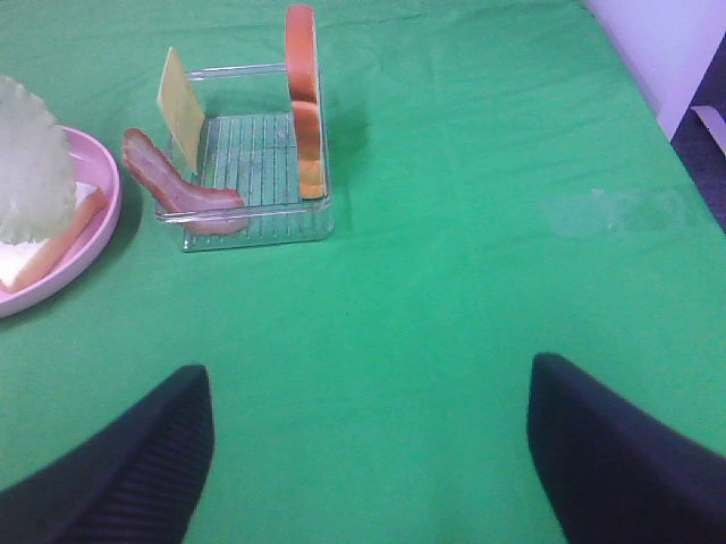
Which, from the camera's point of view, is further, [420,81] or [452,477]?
[420,81]

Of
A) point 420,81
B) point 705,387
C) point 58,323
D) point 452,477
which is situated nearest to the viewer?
point 452,477

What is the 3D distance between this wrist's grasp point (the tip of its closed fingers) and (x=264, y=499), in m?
0.250

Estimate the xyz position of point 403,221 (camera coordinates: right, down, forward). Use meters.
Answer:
(0.033, -0.025, 0.471)

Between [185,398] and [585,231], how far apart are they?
41.6 cm

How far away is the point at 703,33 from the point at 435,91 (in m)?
0.252

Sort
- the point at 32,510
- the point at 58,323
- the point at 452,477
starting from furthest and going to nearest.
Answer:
1. the point at 58,323
2. the point at 452,477
3. the point at 32,510

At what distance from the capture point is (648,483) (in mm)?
76

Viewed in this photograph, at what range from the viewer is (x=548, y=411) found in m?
0.109

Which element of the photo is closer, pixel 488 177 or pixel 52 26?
pixel 488 177

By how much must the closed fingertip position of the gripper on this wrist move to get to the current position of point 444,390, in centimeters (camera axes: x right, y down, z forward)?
(5.3, 6.0, 25.4)

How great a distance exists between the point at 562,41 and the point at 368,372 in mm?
458

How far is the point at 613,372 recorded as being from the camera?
380 millimetres

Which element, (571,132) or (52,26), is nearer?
(571,132)

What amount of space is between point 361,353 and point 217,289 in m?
0.124

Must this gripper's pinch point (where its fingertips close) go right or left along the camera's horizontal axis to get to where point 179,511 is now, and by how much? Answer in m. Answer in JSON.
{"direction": "left", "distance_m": 0.032}

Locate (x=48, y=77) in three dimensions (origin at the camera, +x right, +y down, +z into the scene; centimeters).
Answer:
(-33.8, -18.7, 61.6)

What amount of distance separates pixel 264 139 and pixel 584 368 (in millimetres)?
345

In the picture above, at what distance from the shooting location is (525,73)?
0.600 m

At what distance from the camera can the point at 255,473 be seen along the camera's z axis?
1.131 ft

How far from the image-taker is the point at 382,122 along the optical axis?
554 millimetres

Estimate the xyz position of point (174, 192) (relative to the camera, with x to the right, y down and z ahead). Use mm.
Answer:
(-147, -46, 444)

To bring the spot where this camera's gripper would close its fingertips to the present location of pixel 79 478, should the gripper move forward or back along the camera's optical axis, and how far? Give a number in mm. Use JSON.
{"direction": "back", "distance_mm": 44}

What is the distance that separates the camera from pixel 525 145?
527 millimetres

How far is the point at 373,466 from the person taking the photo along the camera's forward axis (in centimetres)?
34.5

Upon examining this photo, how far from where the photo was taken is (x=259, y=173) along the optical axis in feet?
1.681

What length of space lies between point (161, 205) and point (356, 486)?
251mm
